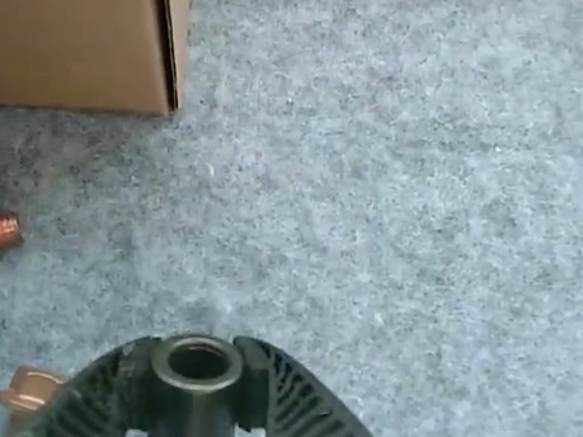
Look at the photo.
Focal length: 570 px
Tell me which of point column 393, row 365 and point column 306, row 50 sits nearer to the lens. point column 393, row 365
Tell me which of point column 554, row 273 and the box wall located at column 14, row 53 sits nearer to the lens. box wall located at column 14, row 53
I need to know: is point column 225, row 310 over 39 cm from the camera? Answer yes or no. no
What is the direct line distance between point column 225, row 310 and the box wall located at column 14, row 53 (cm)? 8.6
